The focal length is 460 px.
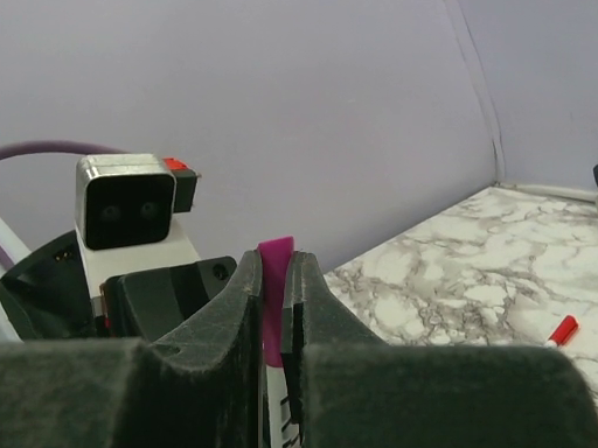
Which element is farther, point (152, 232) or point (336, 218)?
point (336, 218)

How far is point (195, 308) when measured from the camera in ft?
0.67

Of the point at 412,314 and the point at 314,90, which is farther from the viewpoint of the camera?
the point at 314,90

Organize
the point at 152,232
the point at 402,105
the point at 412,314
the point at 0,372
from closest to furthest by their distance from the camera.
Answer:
1. the point at 0,372
2. the point at 152,232
3. the point at 412,314
4. the point at 402,105

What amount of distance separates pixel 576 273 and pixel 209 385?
24.22 inches

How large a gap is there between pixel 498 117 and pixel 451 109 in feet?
0.30

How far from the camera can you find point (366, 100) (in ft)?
2.60

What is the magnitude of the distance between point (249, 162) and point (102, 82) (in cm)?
24.7

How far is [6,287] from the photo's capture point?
25.7 centimetres

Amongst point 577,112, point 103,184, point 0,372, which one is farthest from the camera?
point 577,112

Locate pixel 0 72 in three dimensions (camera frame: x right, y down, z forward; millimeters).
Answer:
(-400, -203, 604)

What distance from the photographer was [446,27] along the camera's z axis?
81.2cm

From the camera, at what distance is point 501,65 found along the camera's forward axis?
0.79 m

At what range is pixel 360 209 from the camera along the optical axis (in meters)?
0.84

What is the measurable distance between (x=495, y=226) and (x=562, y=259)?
0.15m

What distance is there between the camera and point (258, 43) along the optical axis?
27.89 inches

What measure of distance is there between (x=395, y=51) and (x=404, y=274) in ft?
1.27

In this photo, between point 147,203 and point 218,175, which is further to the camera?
point 218,175

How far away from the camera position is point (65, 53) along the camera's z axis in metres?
0.62

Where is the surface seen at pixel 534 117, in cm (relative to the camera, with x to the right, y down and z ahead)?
(40.1, -18.2, 76.9)

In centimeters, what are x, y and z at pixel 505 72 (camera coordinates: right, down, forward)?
(36.0, -26.4, 78.5)

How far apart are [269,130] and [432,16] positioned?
1.192 ft

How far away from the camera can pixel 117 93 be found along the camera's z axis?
65.9 cm
